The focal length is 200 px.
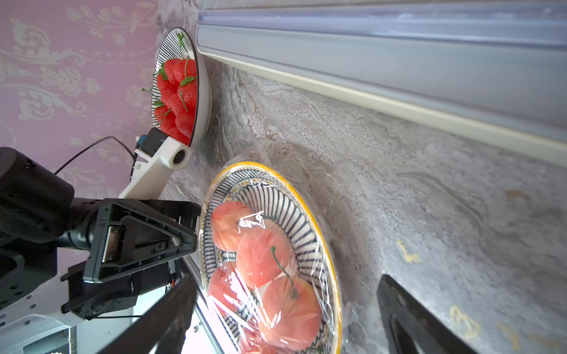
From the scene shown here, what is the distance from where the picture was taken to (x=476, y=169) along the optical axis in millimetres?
111

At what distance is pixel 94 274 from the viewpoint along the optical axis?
0.168 meters

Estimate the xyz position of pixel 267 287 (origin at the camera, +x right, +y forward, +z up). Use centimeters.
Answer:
(-1.4, 16.6, -8.9)

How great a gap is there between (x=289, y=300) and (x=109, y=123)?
0.625m

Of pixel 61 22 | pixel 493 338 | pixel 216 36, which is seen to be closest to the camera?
pixel 493 338

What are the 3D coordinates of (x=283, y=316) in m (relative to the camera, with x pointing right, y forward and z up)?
(0.000, 0.157, -0.105)

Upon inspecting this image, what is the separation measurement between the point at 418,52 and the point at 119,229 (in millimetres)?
244

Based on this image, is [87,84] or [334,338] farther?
[87,84]

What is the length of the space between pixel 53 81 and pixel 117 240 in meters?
0.499

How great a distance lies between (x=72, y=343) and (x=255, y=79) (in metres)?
1.169

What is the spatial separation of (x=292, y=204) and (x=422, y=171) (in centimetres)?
10.4

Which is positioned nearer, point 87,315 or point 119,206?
point 119,206

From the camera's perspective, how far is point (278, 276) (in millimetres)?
169

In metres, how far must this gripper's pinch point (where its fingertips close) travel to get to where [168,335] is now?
0.051

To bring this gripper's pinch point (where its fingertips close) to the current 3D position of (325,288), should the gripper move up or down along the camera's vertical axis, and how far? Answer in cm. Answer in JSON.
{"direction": "down", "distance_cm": 3.5}

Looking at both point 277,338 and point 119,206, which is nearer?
point 277,338

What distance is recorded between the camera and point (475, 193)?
11.2 cm

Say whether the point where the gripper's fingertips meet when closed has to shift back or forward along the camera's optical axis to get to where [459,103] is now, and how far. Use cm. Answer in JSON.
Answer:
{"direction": "back", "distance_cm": 2.0}

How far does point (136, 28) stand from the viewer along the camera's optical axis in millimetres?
497

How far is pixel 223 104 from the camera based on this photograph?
28.7cm

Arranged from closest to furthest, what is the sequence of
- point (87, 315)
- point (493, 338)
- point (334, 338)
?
point (493, 338) → point (334, 338) → point (87, 315)

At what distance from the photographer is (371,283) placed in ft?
0.498

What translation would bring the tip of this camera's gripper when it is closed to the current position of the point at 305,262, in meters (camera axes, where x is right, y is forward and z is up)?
(0.019, 0.083, -0.023)

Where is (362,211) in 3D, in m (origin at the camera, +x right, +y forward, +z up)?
(0.061, 0.155, -0.027)

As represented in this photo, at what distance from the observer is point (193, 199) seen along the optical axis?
367 mm

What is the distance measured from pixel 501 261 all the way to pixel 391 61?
0.376 feet

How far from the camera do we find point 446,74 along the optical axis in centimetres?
7.6
